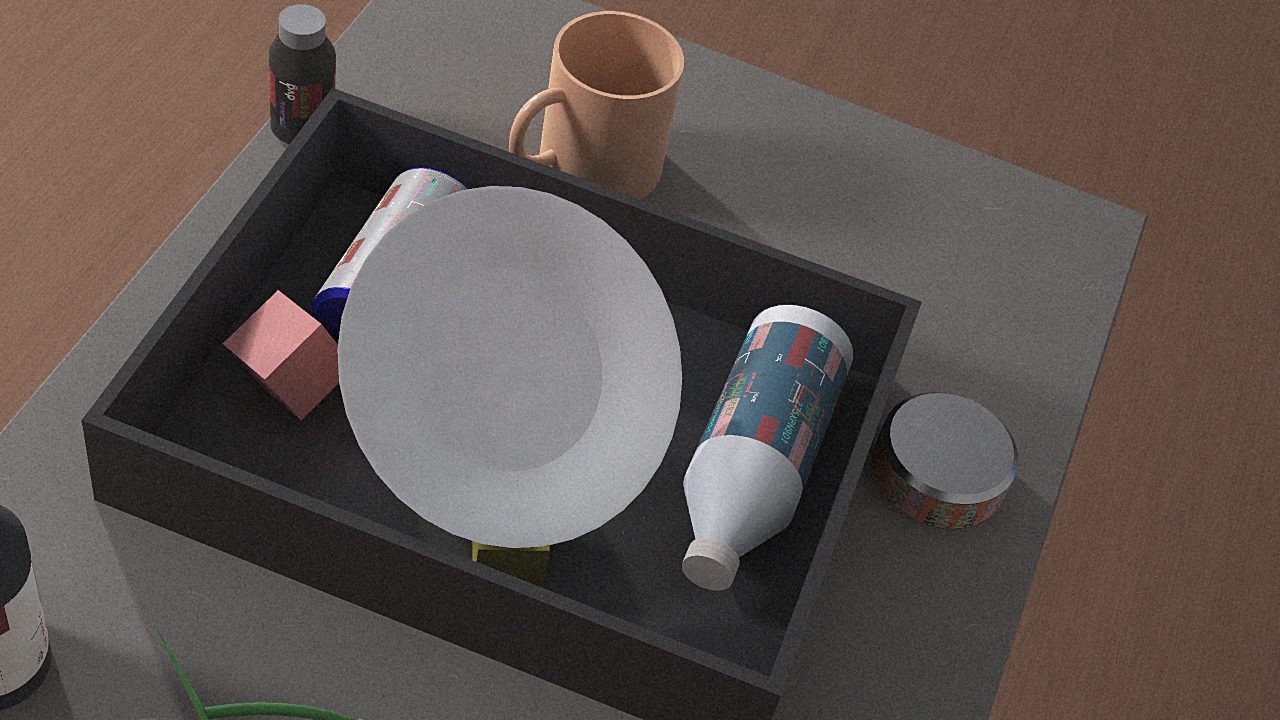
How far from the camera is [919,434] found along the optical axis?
1.09 m

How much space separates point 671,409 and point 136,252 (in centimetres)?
135.7

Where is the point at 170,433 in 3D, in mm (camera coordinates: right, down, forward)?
(-276, 43, 1055)

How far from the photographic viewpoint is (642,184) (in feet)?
4.02

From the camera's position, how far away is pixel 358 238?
110.1 cm

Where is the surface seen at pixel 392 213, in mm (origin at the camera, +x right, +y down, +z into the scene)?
(-152, -90, 1105)

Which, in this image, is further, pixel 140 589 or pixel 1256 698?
pixel 1256 698

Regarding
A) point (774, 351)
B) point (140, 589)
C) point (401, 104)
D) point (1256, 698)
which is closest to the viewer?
point (140, 589)

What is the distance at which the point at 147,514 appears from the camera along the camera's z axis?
1.01 m

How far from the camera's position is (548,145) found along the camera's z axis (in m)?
1.22

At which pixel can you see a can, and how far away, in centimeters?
[944,460], 108.3 centimeters

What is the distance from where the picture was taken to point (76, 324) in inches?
84.31

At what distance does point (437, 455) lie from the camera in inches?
38.95

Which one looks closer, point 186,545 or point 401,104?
point 186,545

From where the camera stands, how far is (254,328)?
41.34 inches

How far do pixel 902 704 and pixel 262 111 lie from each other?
1.64 metres

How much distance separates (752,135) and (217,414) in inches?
17.57

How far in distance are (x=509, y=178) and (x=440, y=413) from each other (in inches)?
8.28
